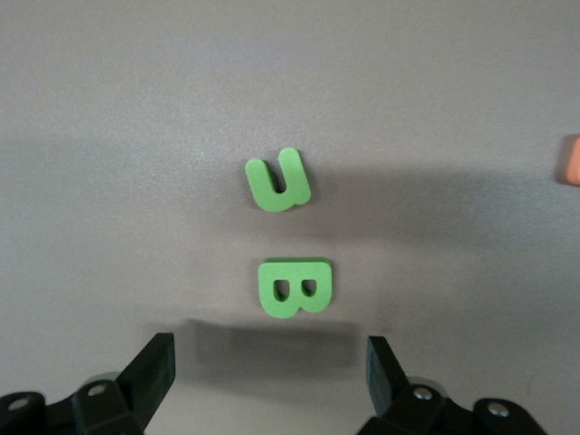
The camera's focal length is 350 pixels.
pixel column 255, row 52 z-depth	0.147 meters
depth of pixel column 344, row 51	0.144 meters
est. distance pixel column 198, row 65 to pixel column 255, row 52	0.025 meters
depth to pixel column 149, row 53	0.150 meters
pixel column 198, row 65 observed depth	0.149 meters
d(pixel column 248, row 321, pixel column 282, row 26)	0.129 meters
range to pixel column 248, row 321	0.161 meters
